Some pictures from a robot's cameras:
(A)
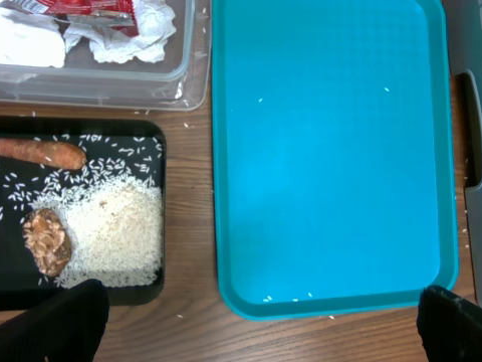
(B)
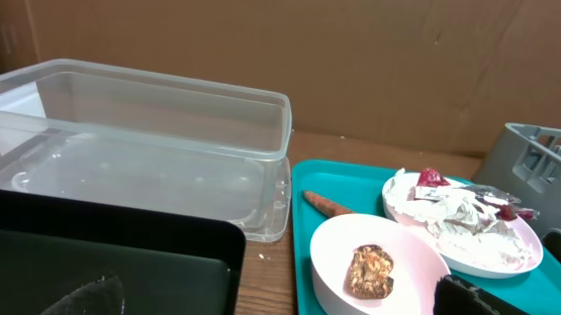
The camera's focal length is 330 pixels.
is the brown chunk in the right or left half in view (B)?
right
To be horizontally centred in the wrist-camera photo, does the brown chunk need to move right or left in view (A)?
right
